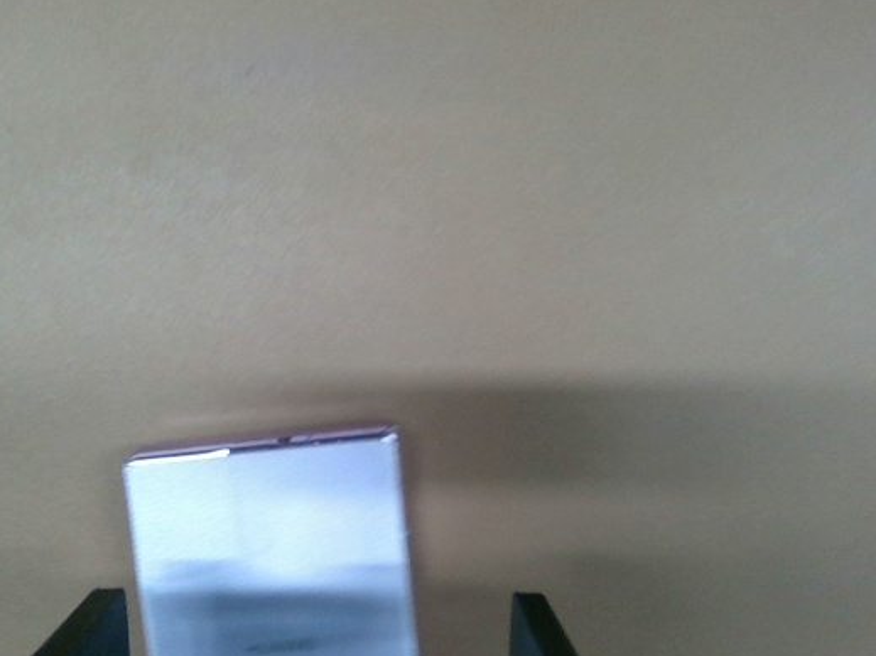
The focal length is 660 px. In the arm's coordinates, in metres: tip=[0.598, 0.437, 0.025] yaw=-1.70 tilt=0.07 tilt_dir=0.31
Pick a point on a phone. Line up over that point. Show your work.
Phone: pixel (272, 545)
Where the gripper would land: (328, 594)
Gap right in the image: about -0.014 m
Gap up in the image: about 0.014 m
Image right, in the arm's axes = (cos(yaw), sin(yaw)) = (cos(-1.70), sin(-1.70)) = (-0.129, -0.992)
Image up, in the arm's axes = (-sin(yaw), cos(yaw)) = (0.992, -0.129)
Move = gap right * image right + gap up * image up = -0.014 * (-0.129, -0.992) + 0.014 * (0.992, -0.129) = (0.016, 0.012) m
Goal = tip + move = (0.598, 0.437) + (0.016, 0.012) = (0.614, 0.449) m
Length of the move = sqrt(0.016^2 + 0.012^2) = 0.02000 m
Lined up before the move (within 0.02 m)? 0.02000 >= 0.02, so no
